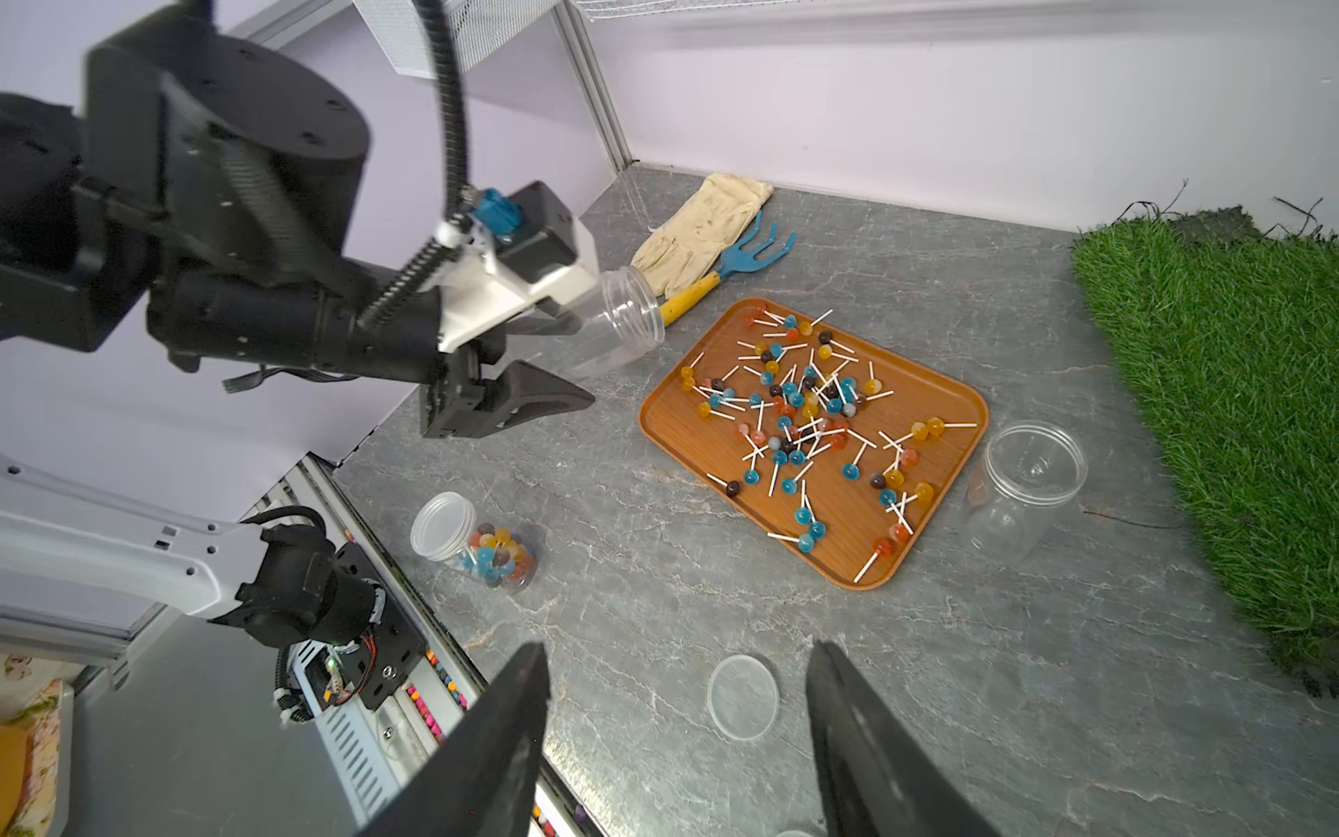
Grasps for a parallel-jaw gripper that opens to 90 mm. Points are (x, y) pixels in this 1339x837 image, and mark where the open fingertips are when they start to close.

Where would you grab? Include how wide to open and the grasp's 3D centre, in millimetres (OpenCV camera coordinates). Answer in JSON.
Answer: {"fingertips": [[965, 451], [1087, 513]], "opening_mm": 75, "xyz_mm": [238, 47, 320]}

